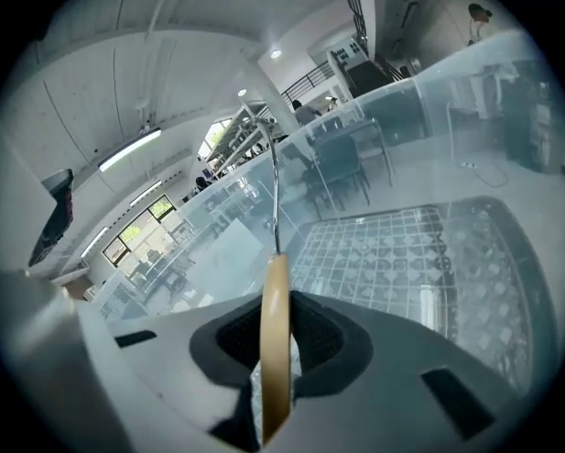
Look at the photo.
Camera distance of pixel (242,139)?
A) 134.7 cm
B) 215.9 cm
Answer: B)
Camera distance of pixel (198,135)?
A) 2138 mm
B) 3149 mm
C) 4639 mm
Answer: B)
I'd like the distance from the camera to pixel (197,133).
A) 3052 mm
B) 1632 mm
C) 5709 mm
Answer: A)
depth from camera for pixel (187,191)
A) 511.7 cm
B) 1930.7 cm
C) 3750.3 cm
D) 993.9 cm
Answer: A)
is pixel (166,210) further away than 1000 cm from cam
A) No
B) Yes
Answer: A)
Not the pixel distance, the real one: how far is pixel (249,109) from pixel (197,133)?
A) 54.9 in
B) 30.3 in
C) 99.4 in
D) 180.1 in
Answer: C)
